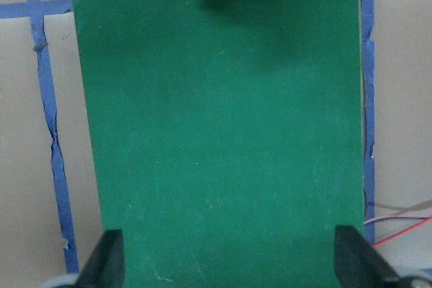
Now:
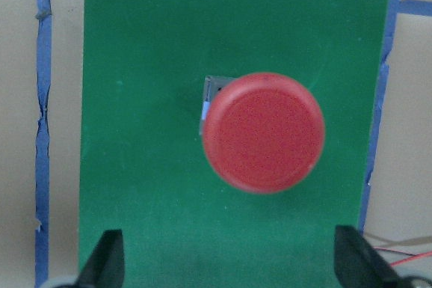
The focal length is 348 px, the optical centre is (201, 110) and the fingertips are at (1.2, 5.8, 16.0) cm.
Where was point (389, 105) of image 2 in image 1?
[380, 80]
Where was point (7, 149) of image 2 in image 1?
[25, 177]
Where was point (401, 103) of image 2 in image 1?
[391, 75]
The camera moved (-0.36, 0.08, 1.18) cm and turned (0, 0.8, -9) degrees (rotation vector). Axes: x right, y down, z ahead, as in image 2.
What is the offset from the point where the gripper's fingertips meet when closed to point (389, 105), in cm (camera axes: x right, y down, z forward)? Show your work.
Same point in image 1: (380, 80)
Lens distortion: small, but the shift is too small to rely on once the turn is undone
Depth ≈ 25.2 cm
Right of the camera = (x - centre x) * depth / focal length = (389 - 201) * 25.2 / 348 = 13.6 cm
Down from the camera = (y - centre y) * depth / focal length = (105 - 110) * 25.2 / 348 = -0.4 cm
Offset = (right, down, depth) - fingertips = (13.6, -0.4, 25.2) - (1.2, 5.8, 16.0) = (12.4, -6.2, 9.2) cm
Between the fingers? no
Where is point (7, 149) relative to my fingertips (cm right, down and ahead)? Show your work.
Same point in image 1: (25, 177)
Lens distortion: small
With the camera's turn undone = (25, 177) rotated by (0, -0.8, 9) degrees = (10, 149)
Shift in x = 10 - 7 = 3 px, too small to triangulate
Depth ≈ 25.0 cm
Right of the camera = (x - centre x) * depth / focal length = (7 - 201) * 25.0 / 348 = -13.9 cm
Down from the camera = (y - centre y) * depth / focal length = (149 - 110) * 25.0 / 348 = 2.8 cm
Offset = (right, down, depth) - fingertips = (-13.9, 2.8, 25.0) - (1.2, 5.8, 16.0) = (-15.1, -3.0, 9.0) cm
Between the fingers? no
